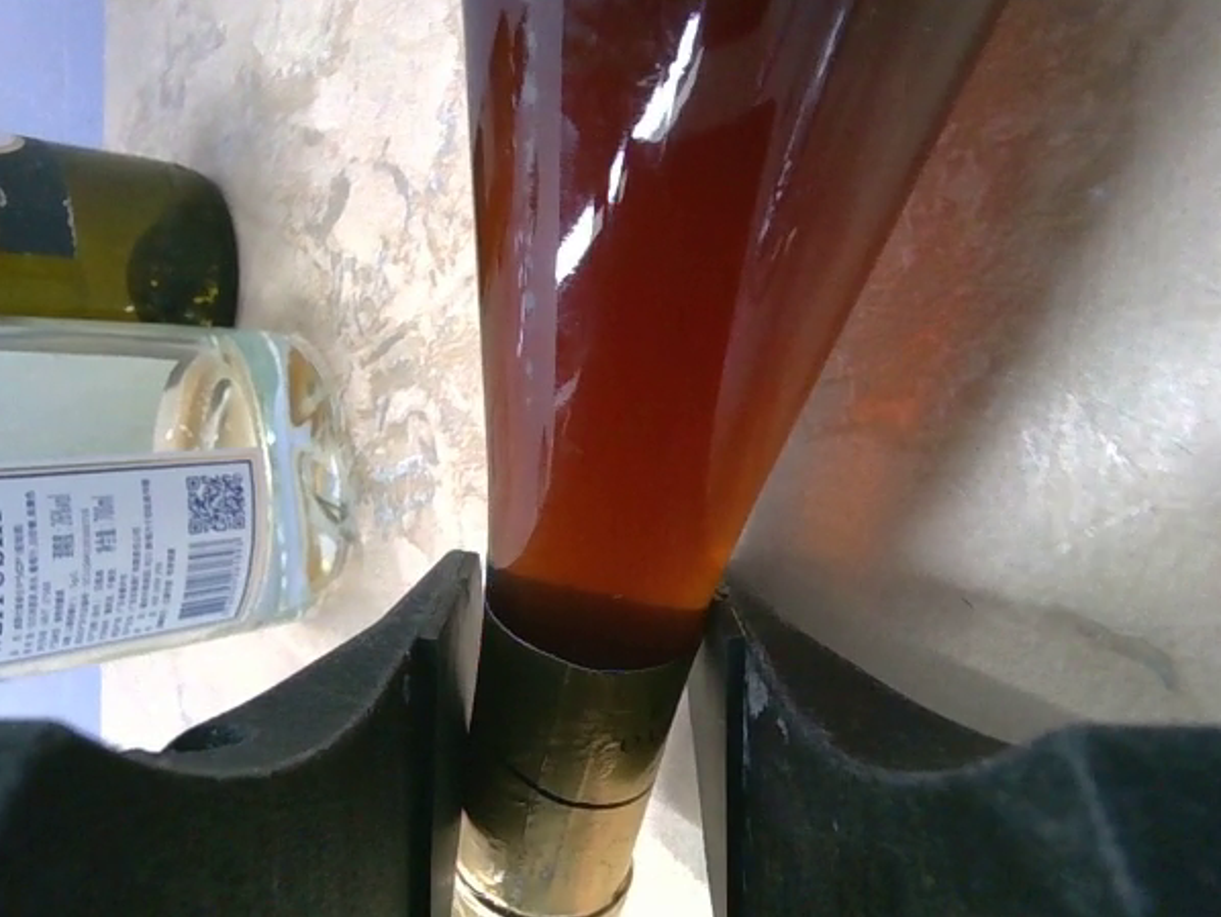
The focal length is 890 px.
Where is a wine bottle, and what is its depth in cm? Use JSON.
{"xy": [25, 495], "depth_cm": 18.1}
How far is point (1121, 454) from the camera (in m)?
0.106
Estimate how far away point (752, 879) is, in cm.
8.4
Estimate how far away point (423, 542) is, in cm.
21.5
